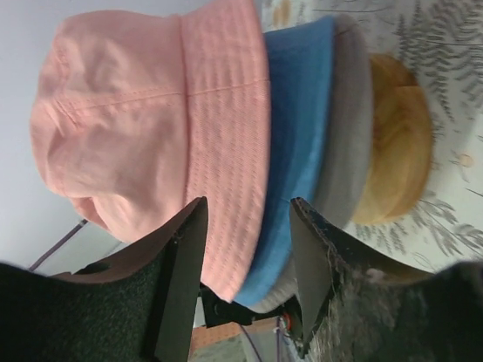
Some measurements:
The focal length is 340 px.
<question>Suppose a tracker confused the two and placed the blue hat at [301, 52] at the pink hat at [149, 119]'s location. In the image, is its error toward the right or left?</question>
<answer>left</answer>
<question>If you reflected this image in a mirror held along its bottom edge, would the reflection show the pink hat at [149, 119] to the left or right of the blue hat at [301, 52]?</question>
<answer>left</answer>
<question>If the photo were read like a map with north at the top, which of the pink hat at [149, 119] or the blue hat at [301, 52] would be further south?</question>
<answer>the pink hat</answer>
